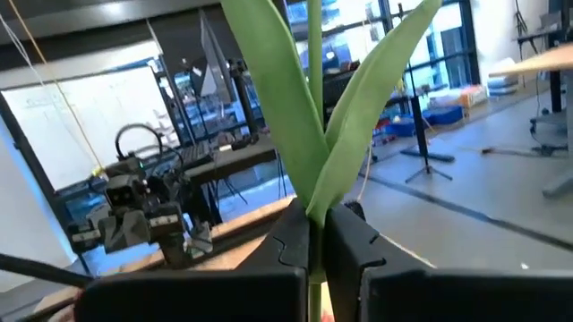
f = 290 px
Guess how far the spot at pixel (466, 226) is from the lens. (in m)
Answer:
1.956 meters or so.
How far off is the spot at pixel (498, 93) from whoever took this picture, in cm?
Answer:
Around 452.3 centimeters.
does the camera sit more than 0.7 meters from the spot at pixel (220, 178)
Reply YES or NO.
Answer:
YES
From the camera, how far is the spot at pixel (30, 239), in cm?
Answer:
Maybe 266.1 centimeters.
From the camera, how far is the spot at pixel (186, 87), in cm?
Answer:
It's 333.5 centimeters away.
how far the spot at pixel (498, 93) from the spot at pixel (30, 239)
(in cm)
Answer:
622.6 centimeters or so.
